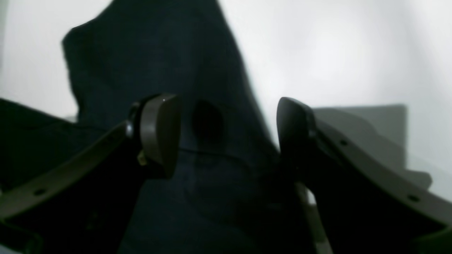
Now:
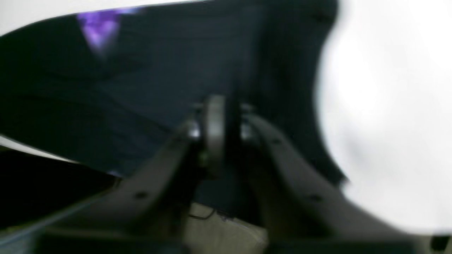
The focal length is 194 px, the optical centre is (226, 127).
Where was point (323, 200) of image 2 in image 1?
on the gripper
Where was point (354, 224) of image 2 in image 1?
on the gripper
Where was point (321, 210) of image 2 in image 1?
on the gripper
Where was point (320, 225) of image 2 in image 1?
on the gripper
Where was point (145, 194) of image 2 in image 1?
on the gripper
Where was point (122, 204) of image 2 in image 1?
on the gripper
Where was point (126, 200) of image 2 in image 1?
on the gripper
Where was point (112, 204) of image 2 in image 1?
on the gripper
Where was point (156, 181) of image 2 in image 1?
on the gripper
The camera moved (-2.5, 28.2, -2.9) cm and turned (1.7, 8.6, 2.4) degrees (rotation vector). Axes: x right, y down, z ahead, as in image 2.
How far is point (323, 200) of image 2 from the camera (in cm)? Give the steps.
Same point in image 1: it moves with the camera, so can't triangulate
Depth by eye ≈ 5.5 cm
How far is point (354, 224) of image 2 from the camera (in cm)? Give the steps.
Same point in image 1: it moves with the camera, so can't triangulate
Depth by eye ≈ 4.8 cm
